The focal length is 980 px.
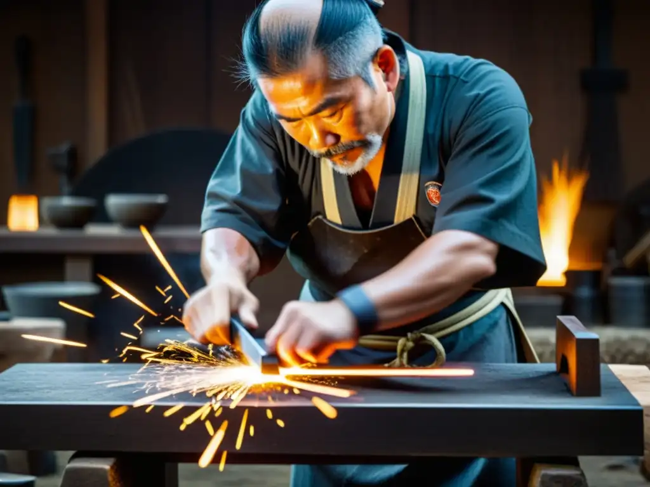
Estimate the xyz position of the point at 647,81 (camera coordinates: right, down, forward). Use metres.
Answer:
(1.94, -0.98, 5.90)

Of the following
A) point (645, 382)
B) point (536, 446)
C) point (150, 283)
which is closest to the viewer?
point (536, 446)

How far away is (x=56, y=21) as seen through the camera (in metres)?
6.10

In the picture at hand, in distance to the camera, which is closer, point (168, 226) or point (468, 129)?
point (468, 129)

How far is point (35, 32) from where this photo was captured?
6.12 metres

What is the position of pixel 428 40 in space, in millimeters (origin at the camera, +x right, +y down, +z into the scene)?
(624, -1226, 5922)

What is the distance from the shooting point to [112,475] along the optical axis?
2.05 metres

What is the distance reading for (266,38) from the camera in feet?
7.45

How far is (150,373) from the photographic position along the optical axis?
239 cm

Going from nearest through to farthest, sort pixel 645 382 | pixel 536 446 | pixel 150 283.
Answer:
pixel 536 446 < pixel 645 382 < pixel 150 283

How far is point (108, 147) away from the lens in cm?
607

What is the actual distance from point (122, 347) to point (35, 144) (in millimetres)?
1626

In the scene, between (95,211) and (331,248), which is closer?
(331,248)

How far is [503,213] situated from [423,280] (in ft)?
0.82

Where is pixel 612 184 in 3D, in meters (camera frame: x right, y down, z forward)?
(1.72, -0.36, 5.87)

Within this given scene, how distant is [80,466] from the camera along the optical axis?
80.2 inches

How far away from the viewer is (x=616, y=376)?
2.34 metres

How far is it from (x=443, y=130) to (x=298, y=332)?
706 millimetres

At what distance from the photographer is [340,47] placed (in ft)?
7.43

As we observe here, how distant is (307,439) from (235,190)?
2.92 feet

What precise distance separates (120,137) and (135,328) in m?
1.38

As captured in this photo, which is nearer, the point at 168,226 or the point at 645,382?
the point at 645,382

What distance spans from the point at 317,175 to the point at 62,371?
0.84m
